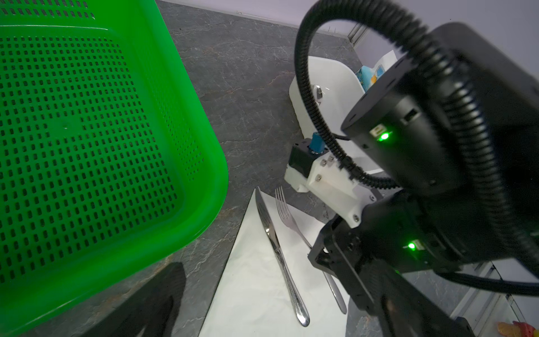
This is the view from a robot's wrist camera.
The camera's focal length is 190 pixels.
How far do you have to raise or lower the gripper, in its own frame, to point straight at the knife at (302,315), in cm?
down: 19.8 cm
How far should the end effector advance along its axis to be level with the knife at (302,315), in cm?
8.3 cm
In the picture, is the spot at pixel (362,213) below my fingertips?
no
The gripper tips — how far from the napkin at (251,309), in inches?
7.4 in
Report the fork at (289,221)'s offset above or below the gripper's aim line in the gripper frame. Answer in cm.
down: 12.2 cm
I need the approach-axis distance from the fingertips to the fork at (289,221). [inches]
6.7 in
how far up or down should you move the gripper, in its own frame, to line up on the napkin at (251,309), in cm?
down: 17.1 cm
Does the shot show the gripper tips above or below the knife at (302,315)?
above
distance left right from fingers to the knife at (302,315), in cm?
right: 4.2 cm
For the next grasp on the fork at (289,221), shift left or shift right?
right
